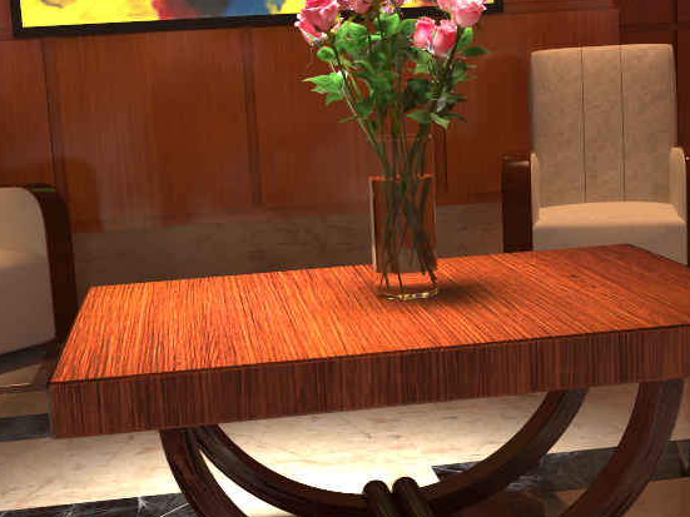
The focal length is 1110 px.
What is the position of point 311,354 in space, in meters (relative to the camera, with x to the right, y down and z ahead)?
(-0.05, 0.14, 1.65)

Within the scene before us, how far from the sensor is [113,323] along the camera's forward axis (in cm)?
193

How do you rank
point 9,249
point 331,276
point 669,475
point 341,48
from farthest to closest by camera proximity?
point 9,249 > point 669,475 > point 331,276 > point 341,48

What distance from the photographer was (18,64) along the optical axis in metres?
4.43

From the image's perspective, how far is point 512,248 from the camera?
396cm

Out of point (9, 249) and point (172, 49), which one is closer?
point (9, 249)

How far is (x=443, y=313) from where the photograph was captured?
187 centimetres

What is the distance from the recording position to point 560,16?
15.5ft

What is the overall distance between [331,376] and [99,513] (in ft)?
3.51

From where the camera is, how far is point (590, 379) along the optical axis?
1.69 meters

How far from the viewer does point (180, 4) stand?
4.43 metres

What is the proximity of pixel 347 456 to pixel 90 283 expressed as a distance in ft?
7.29

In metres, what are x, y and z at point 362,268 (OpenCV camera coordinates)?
(0.04, 0.02, 2.31)

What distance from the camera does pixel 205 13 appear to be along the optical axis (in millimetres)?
4443

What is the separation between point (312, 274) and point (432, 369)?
66 cm

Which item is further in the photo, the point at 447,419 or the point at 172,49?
the point at 172,49

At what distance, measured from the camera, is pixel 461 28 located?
1.81 metres

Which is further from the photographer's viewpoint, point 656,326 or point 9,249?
point 9,249

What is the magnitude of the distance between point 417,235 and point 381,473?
2.81ft

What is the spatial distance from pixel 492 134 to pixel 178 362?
3.31 meters

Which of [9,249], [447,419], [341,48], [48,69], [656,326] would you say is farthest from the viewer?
[48,69]

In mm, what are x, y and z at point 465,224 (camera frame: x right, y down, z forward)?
(525, -148, 4848)

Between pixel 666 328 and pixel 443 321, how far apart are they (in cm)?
35
